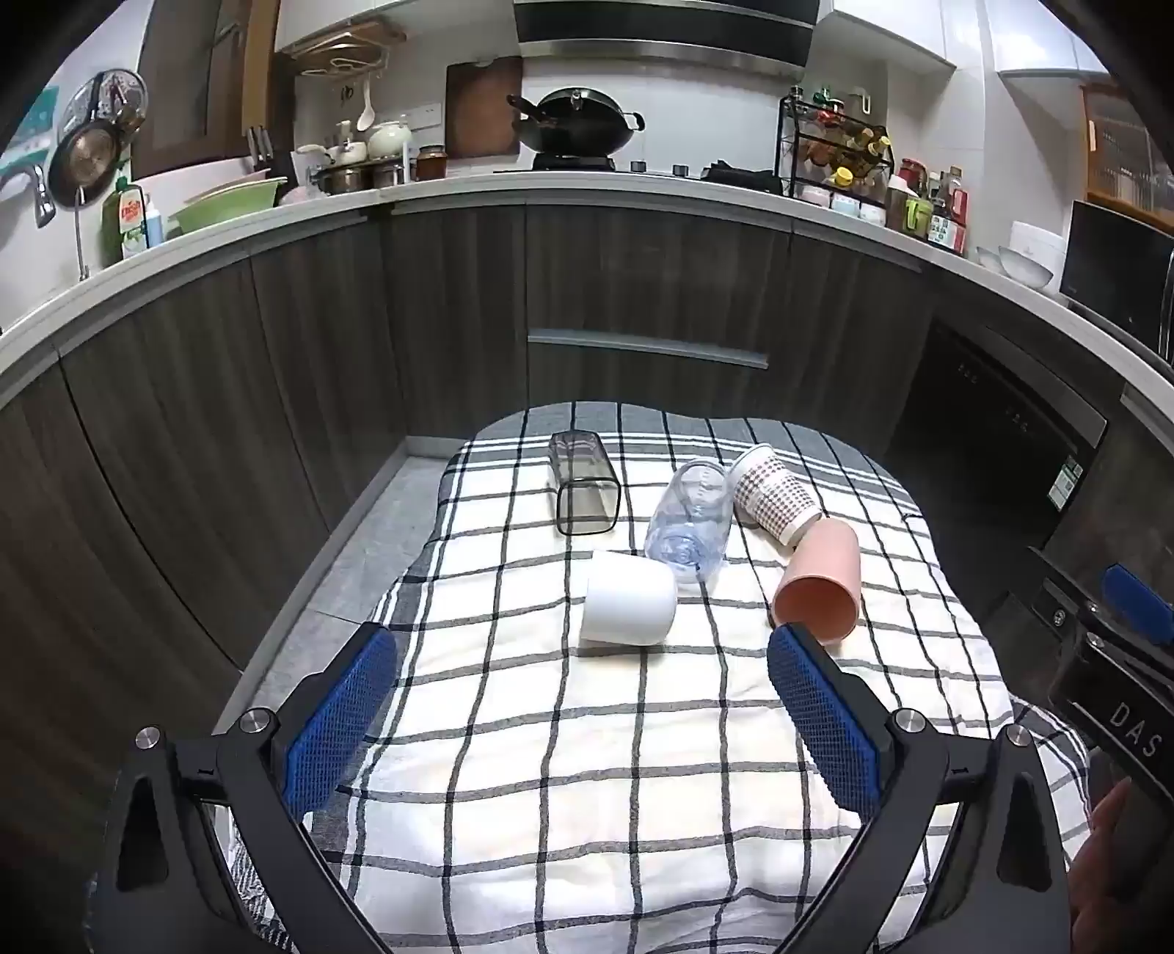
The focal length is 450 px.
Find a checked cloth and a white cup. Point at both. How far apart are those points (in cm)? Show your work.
Checked cloth: at (540, 793), depth ~ 24.0 cm
White cup: at (629, 604), depth ~ 30.0 cm
Offset across the image ~ 12.9 cm
Depth offset = 30.0 - 24.0 = 6.0 cm
Total distance = sqrt(offset across the image**2 + depth offset**2) = sqrt(12.9**2 + 6.0**2) = 14.2 cm
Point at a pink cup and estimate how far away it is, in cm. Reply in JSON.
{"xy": [817, 594], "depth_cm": 33.3}
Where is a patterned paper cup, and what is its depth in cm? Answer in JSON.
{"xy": [768, 492], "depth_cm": 41.4}
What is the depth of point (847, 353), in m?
0.935
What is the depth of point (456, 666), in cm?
31.2
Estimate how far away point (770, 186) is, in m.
0.881
